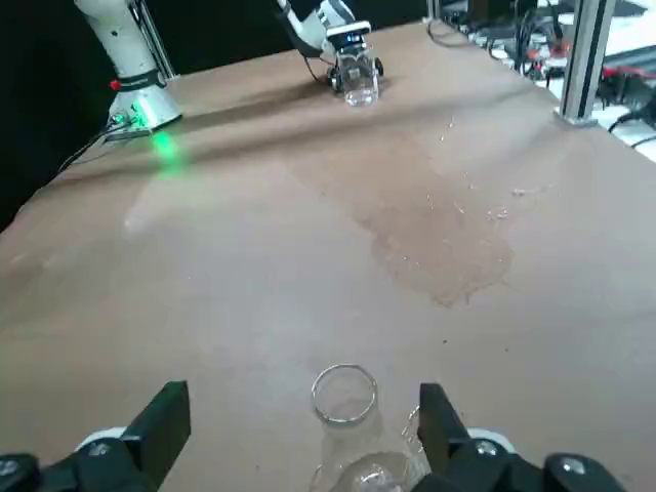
For this image, determine the depth of the point at (x=564, y=302). Reply in plain English.
Answer: Approximately 0.40 metres.
hey which is further back, the point at (x=349, y=261) or the point at (x=226, y=38)
Reply in plain English.
Answer: The point at (x=226, y=38) is more distant.
How far is the point at (x=541, y=127) from where the picture was taken? Reply in plain English.
Answer: The camera is 0.71 metres from the point at (x=541, y=127).
The point at (x=35, y=25) or the point at (x=503, y=343), which one's closer? Reply in plain English.
Answer: Closer: the point at (x=503, y=343)
Where along the depth axis is the point at (x=429, y=69), counting from the camera? Reply in plain English.
Answer: The depth is 1.10 metres.
What is the true 3D distance from the point at (x=349, y=261) to the point at (x=541, y=127)? Reply in plain English.
Answer: Just about 0.46 metres.
